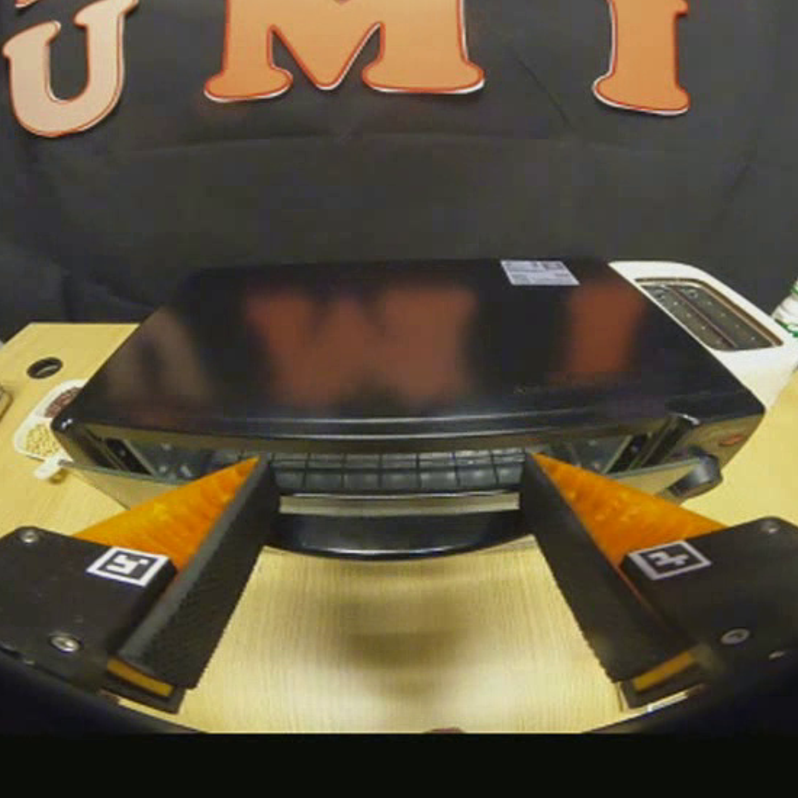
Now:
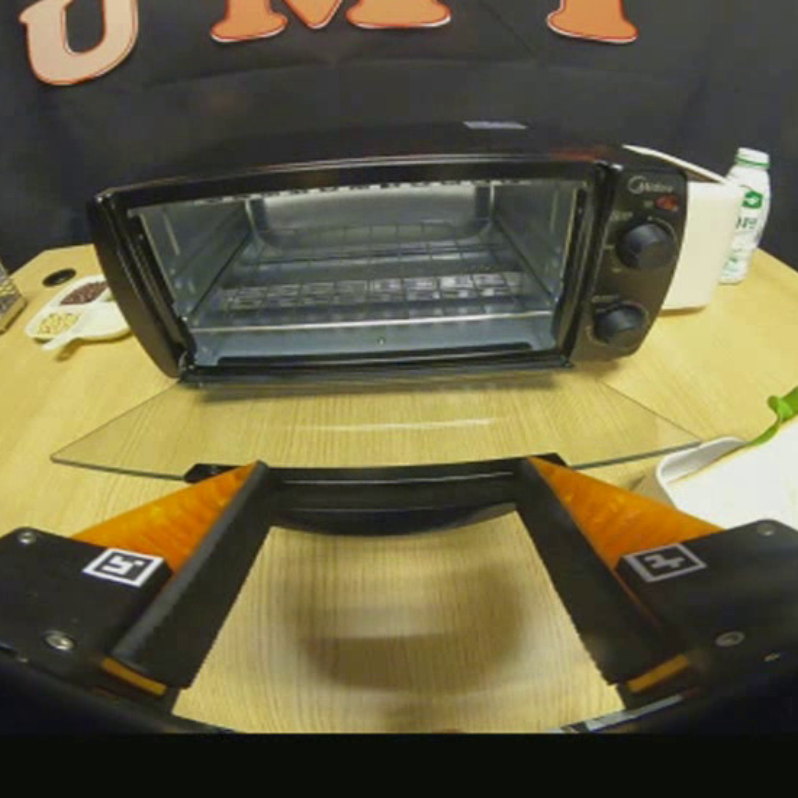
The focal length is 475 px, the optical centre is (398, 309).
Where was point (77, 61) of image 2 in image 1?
[60, 110]
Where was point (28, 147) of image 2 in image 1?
[15, 201]
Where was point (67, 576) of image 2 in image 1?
on the gripper
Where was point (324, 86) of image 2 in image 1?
[334, 160]
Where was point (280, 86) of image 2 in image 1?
[285, 157]
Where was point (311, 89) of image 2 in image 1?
[319, 163]
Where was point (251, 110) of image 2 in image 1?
[253, 183]
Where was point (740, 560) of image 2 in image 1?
on the gripper
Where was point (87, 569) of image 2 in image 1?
on the gripper
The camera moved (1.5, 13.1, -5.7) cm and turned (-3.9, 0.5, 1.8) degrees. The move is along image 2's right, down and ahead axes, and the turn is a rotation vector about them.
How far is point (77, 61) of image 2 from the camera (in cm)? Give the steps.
In image 1: (60, 110)
Lens distortion: too large to triangulate
Depth ≈ 64.1 cm
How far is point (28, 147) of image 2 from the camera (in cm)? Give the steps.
In image 1: (15, 201)
Lens distortion: too large to triangulate
Depth ≈ 74.0 cm
